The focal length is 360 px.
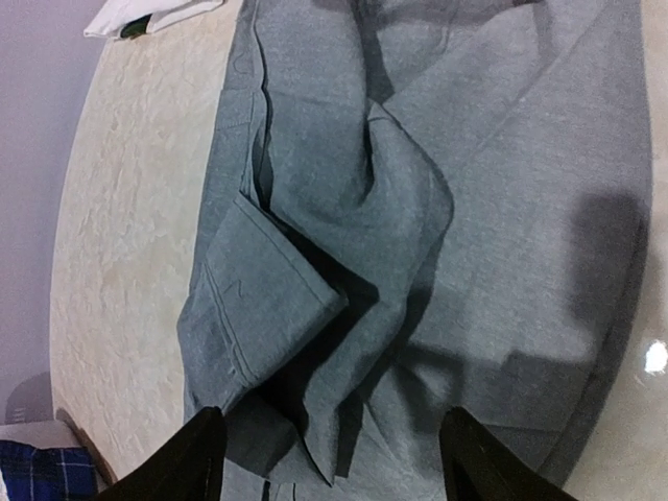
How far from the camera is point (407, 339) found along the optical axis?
0.166 metres

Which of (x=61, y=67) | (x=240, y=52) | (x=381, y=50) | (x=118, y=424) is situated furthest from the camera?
(x=61, y=67)

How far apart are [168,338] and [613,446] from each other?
31.6cm

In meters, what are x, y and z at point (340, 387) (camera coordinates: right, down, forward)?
(0.004, 0.067, 0.157)

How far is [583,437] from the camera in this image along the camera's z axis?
121 mm

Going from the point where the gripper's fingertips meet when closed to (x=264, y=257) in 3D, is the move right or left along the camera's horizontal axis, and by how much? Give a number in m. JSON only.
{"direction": "left", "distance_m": 0.032}

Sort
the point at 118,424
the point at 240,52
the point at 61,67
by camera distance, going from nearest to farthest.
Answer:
1. the point at 240,52
2. the point at 118,424
3. the point at 61,67

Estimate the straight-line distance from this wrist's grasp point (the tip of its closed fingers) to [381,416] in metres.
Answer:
0.090

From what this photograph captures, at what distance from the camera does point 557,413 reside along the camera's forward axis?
12.7 cm

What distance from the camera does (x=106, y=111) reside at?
0.357m

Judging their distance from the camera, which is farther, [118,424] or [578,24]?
[118,424]

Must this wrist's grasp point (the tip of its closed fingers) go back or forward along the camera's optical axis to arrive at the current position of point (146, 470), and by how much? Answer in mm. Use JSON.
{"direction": "back", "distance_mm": 34}

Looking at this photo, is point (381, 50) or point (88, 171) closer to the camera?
point (381, 50)

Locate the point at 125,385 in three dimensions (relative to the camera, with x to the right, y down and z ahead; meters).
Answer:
(-0.215, 0.147, 0.309)

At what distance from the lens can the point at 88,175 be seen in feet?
1.211

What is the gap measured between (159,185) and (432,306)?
0.810 ft

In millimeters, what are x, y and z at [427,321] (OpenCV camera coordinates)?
(46, 37, 162)

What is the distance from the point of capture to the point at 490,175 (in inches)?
5.90

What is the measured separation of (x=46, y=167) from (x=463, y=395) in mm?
578

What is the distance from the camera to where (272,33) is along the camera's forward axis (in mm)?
181

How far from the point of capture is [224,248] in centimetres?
19.3

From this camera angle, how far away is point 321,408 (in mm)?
167

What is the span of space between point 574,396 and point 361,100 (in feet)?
0.549

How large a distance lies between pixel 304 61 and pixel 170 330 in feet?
0.747

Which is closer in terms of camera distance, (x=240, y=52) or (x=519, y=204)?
(x=519, y=204)

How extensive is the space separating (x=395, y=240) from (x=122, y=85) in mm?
387

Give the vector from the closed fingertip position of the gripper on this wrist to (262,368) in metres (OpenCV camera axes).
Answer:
(-0.027, -0.005, 0.036)
